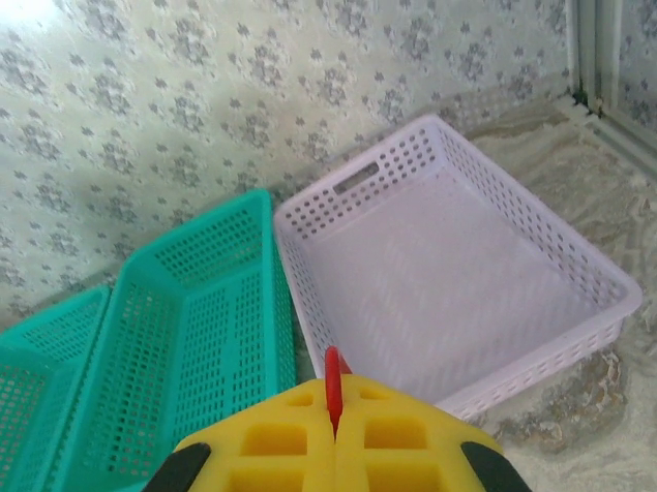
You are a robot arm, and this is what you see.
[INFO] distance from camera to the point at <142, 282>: 23.9 inches
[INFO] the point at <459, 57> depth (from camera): 20.0 inches
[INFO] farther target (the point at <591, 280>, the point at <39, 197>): the point at <39, 197>
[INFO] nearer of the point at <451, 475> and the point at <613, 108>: the point at <451, 475>
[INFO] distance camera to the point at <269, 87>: 19.6 inches
